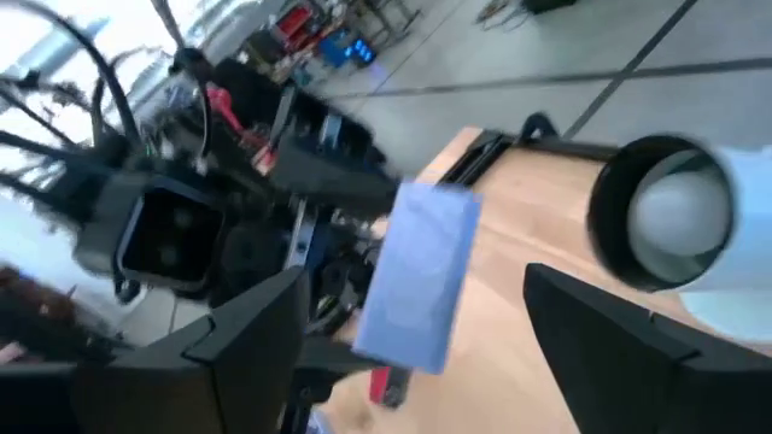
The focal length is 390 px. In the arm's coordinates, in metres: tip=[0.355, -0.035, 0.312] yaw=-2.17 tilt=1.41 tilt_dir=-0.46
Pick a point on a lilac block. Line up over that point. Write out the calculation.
Lilac block: at (422, 276)
Going straight down, the gripper lands at: (456, 315)
Offset right in the image ≈ -0.003 m
Offset up in the image ≈ 0.012 m
Image right, in the arm's axes = (cos(yaw), sin(yaw)) = (cos(-2.17), sin(-2.17)) = (-0.564, -0.826)
Image up, in the arm's axes = (-sin(yaw), cos(yaw)) = (0.826, -0.564)
Move = offset right · image right + offset up · image up = -0.003 · (-0.564, -0.826) + 0.012 · (0.826, -0.564) = (0.012, -0.004) m
Target = tip + move = (0.355, -0.035) + (0.012, -0.004) = (0.367, -0.039) m
Length of the move = √(0.012² + (-0.004)²) = 0.013 m
Lined up before the move (within 0.02 m)? 0.013 < 0.02, so yes
